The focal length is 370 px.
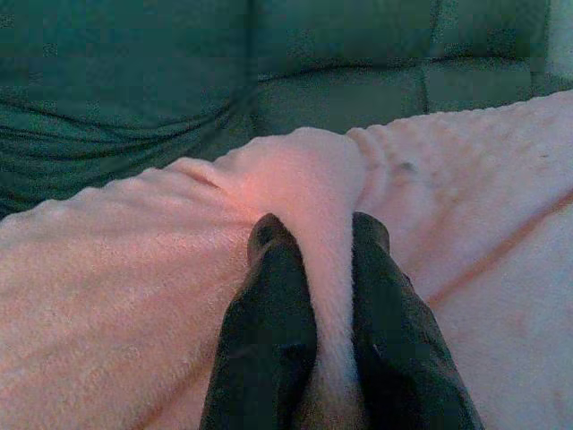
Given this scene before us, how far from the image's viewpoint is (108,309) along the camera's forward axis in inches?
3.59

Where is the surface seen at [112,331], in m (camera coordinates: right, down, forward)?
(-0.042, 0.028, 0.087)

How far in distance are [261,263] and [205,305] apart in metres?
0.030

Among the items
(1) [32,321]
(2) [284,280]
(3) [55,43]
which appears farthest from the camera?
(3) [55,43]

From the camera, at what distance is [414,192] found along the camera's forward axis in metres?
0.124

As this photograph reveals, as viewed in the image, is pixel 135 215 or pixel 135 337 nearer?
pixel 135 337

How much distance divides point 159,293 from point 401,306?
0.063 meters

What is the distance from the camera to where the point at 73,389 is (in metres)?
0.075

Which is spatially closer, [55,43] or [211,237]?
[211,237]

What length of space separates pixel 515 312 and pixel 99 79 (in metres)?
0.573

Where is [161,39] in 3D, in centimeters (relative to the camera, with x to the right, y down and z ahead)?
(-18.9, -25.7, 53.5)

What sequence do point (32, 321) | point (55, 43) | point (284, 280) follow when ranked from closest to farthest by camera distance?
1. point (284, 280)
2. point (32, 321)
3. point (55, 43)

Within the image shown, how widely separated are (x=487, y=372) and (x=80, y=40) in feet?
1.899

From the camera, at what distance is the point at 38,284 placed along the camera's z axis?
0.314ft

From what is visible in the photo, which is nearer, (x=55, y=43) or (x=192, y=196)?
(x=192, y=196)

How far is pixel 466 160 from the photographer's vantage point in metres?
0.147

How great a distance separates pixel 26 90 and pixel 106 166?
5.25 inches

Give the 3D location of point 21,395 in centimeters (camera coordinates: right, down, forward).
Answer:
(-5.4, 3.7, 7.3)

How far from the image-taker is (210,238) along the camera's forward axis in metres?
0.111

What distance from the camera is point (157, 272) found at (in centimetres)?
10.1

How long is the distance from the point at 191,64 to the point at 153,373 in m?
0.583

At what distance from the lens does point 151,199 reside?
127mm

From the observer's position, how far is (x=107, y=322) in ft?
0.290
